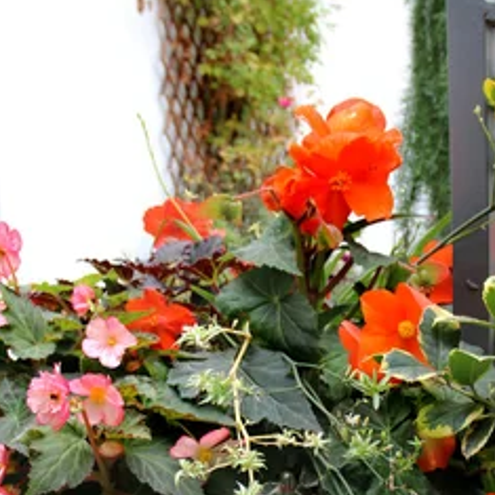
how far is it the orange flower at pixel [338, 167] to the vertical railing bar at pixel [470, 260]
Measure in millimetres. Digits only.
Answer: 181
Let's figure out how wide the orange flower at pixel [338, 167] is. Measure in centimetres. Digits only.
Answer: 12.0
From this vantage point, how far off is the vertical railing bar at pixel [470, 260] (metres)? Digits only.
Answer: 1.554
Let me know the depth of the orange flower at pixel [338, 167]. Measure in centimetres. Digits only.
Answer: 145.8
